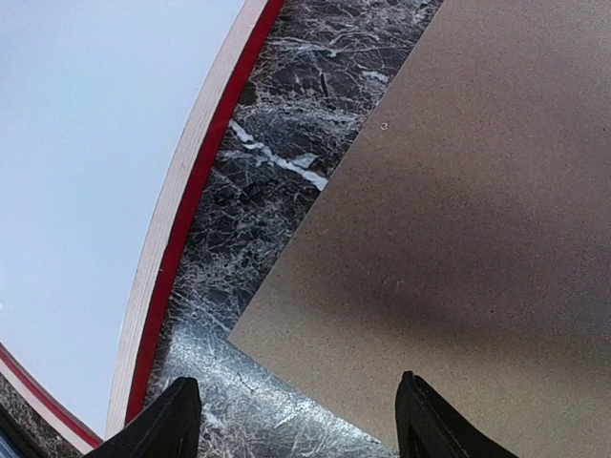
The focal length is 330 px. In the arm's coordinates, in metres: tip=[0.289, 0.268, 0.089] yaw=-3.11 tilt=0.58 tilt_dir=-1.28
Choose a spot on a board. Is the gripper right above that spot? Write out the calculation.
Board: at (119, 93)
Going straight down, the gripper lands at: (322, 343)
Offset right in the picture ≈ -0.152 m
Offset up in the picture ≈ 0.172 m
Picture right, in the arm's axes = (cos(yaw), sin(yaw)) = (cos(-3.11), sin(-3.11)) = (-1.000, -0.032)
Picture up, in the arm's axes = (-sin(yaw), cos(yaw)) = (0.032, -1.000)
Move = offset right × picture right + offset up × picture up = -0.152 × (-1.000, -0.032) + 0.172 × (0.032, -1.000) = (0.158, -0.167) m
Goal = tip + move = (0.289, 0.268) + (0.158, -0.167) = (0.447, 0.101) m
Distance to move = √(0.158² + (-0.167)²) = 0.230 m
Lined up (within 0.02 m)? 0.230 ≥ 0.02, so no
